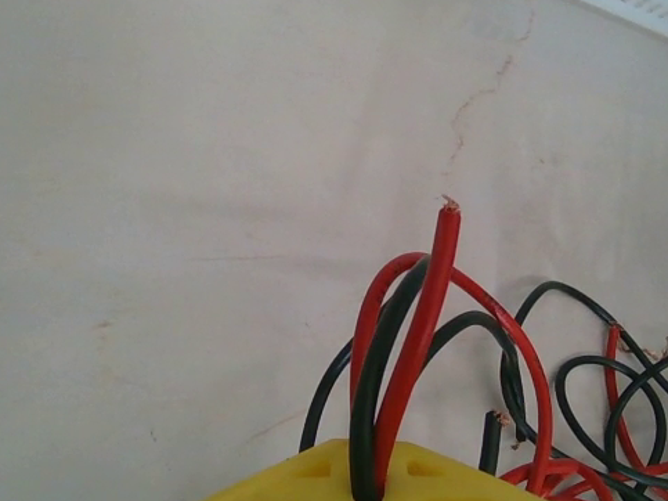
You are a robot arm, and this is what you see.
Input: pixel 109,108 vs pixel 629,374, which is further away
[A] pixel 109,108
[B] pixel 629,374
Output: [B]
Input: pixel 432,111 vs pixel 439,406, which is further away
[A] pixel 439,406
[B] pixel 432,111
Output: [B]
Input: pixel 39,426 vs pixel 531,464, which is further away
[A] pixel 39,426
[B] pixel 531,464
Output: [B]
